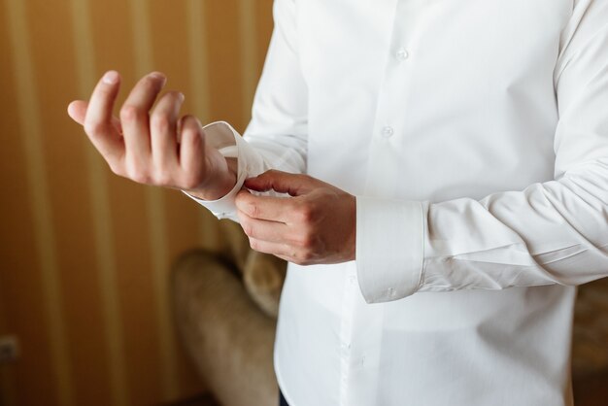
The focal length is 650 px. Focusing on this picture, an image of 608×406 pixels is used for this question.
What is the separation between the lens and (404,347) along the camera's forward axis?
0.87 meters

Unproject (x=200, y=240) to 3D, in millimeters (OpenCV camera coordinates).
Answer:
(-357, 129, 2232)

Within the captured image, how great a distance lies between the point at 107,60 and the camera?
1.89 metres

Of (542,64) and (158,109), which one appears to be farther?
(542,64)

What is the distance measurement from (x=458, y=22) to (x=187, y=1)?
135 centimetres

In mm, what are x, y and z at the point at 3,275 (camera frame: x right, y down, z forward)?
(-887, 214, 1907)

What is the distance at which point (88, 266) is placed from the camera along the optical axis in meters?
2.02

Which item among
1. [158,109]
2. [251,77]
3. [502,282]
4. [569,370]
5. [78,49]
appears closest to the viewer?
[158,109]

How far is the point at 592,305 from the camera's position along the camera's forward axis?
2283 mm

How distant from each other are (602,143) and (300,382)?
0.58 m

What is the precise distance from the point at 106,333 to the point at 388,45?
5.24 ft

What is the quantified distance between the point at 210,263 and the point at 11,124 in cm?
75

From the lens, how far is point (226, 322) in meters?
1.95

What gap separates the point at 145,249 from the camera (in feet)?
6.97

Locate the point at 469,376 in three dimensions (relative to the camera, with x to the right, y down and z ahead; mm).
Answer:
(223, 233, 869)

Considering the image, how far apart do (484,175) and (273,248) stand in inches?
12.0

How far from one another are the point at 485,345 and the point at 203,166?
46 centimetres

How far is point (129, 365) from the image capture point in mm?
2186

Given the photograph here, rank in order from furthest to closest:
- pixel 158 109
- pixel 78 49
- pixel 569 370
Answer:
pixel 78 49
pixel 569 370
pixel 158 109

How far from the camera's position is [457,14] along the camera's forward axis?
32.1 inches

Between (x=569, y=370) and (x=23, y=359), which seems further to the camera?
(x=23, y=359)

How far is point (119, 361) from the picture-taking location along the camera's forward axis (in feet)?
7.09
